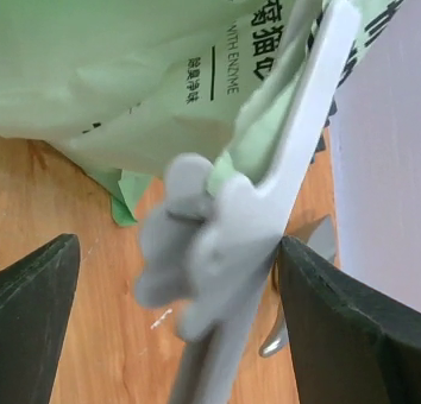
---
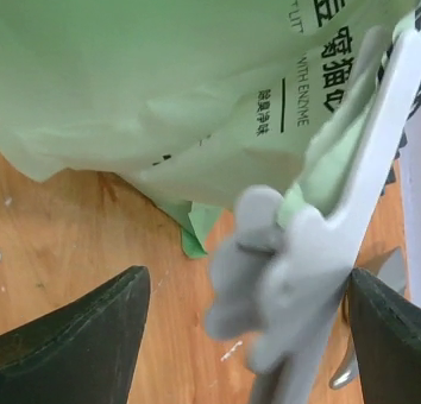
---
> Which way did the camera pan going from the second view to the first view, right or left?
right
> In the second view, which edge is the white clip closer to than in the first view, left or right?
right
